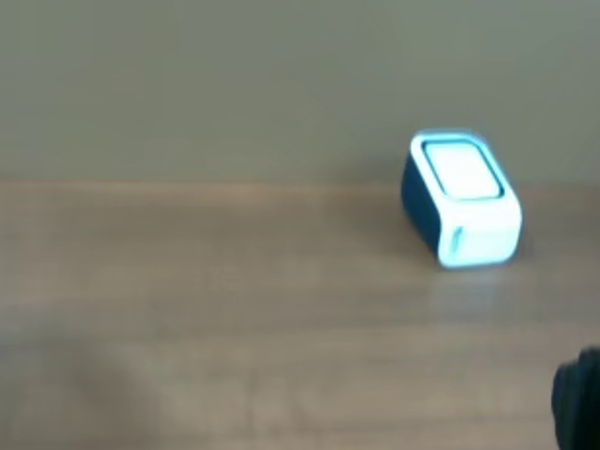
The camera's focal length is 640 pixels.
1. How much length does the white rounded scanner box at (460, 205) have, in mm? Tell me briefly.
Probably 149 millimetres.
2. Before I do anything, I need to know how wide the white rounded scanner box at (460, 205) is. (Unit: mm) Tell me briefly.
I'd say 102 millimetres.
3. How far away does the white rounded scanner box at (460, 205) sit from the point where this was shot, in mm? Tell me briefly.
Its depth is about 601 millimetres.
